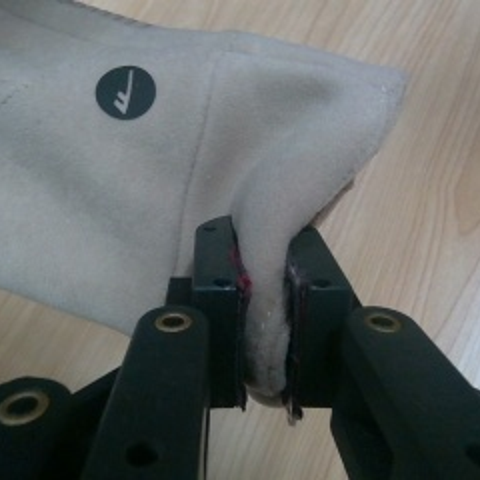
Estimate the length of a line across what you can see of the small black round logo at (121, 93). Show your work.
Real span ≈ 1.8 cm
Endpoints: (97, 93), (155, 93)
Span in pixels = 155 - 97 = 58 px
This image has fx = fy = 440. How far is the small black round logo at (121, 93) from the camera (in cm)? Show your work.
Distance = focal length × real span / span in pixels = 440 × 1.8 / 58 = 13.7 cm
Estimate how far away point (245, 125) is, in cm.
11.8
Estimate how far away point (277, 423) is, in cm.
19.4
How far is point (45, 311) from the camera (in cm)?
25.4
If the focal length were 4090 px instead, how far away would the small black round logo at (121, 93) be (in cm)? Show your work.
Distance = focal length × real span / span in pixels = 4090 × 1.8 / 58 = 126.9 cm
